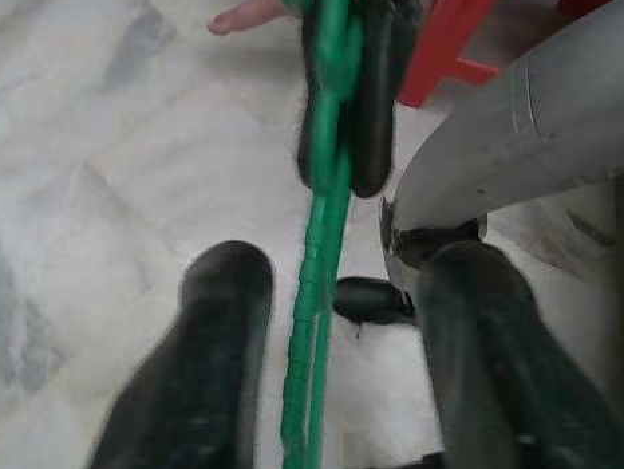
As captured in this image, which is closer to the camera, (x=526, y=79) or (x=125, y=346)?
(x=526, y=79)

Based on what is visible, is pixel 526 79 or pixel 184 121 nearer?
pixel 526 79

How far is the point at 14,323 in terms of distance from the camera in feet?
2.505

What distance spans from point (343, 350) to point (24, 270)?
0.491 metres

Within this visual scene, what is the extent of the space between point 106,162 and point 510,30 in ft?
2.433

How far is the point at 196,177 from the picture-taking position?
34.66 inches

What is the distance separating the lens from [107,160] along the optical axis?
2.856 feet

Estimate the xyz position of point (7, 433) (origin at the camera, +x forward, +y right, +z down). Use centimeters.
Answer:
(71.3, -41.2, 27.0)

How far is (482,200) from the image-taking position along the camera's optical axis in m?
0.400

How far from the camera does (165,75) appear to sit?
0.938 metres

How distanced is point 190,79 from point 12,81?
0.973 feet

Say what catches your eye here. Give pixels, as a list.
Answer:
- green bar [299, 362]

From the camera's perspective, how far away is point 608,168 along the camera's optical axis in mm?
323

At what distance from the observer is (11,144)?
0.862 m

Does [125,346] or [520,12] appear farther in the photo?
[520,12]

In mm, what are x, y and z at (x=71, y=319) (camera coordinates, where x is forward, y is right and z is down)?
(774, -349, 125)

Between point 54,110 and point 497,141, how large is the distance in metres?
0.787

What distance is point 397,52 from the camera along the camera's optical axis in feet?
0.498
